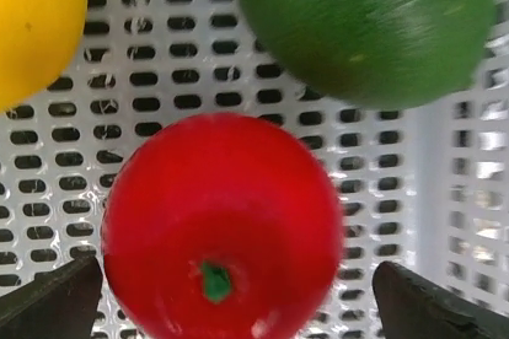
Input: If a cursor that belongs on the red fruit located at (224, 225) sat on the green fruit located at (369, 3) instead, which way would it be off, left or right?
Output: Right.
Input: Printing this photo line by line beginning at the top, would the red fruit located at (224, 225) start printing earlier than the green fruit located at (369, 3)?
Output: No.
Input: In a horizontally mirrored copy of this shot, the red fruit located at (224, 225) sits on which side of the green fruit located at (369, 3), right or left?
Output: Right.
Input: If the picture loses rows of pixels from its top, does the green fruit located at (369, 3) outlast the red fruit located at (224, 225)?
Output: No.
